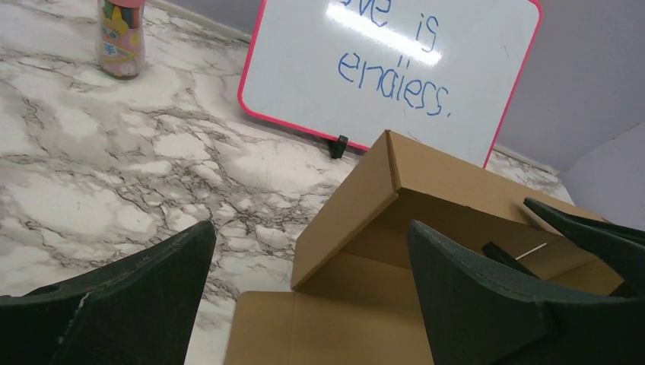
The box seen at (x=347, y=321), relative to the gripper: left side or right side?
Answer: right
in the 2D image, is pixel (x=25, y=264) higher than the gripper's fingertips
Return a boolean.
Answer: false
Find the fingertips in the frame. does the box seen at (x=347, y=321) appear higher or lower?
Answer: lower
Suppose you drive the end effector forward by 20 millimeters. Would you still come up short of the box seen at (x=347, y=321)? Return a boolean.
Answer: true
